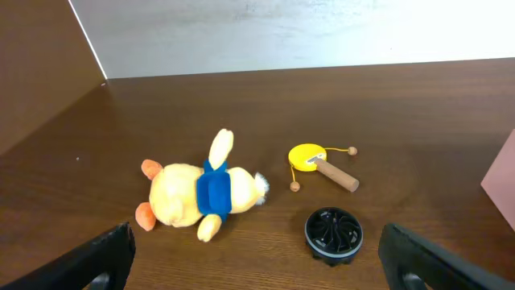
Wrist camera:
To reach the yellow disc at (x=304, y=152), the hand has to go right.
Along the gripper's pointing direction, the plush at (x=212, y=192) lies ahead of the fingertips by 144 mm.
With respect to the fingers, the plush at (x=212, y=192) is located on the left.
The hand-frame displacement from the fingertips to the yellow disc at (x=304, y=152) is 61 mm to the right, 89 mm down and 237 mm forward.
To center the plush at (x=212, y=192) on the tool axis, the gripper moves 46 mm to the left and 84 mm down.
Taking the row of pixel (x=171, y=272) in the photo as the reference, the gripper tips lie above it.
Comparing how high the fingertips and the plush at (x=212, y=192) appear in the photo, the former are lower.
